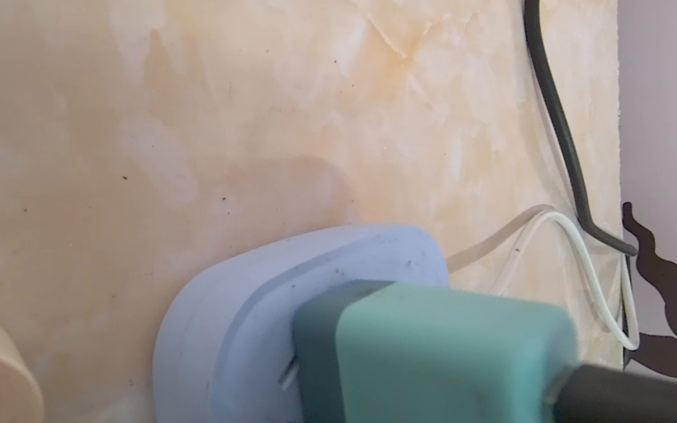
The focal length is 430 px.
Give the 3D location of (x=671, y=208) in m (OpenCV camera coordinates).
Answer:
(0.293, 0.000, 0.486)

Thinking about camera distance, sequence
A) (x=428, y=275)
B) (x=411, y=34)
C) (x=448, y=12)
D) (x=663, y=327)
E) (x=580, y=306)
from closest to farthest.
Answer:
(x=428, y=275), (x=411, y=34), (x=448, y=12), (x=580, y=306), (x=663, y=327)

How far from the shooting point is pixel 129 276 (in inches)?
3.80

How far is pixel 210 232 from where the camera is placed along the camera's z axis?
115 mm

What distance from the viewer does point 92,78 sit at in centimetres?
9.1

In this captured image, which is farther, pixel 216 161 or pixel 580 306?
pixel 580 306

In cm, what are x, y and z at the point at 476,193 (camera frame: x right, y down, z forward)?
(6.4, -0.8, 23.9)

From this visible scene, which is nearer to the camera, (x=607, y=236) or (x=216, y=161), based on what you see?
(x=216, y=161)

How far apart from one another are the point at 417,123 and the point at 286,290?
12.3cm

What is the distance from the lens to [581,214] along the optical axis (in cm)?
34.5

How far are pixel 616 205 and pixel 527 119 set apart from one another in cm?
19.0

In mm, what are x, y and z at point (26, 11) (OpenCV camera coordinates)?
(-65, -40, 80)

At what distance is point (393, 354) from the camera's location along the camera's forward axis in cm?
7.8

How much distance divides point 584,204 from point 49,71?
13.22 inches

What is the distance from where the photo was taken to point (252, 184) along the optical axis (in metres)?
0.13

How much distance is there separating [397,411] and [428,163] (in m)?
0.14

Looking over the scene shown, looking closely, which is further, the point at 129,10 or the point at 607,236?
the point at 607,236

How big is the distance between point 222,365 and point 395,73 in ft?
0.45

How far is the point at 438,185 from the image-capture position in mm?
210

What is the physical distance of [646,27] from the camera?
0.49m

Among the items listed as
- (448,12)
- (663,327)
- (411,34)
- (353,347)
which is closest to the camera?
(353,347)

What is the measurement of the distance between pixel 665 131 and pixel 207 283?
507mm

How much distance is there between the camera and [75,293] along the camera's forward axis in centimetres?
8.6
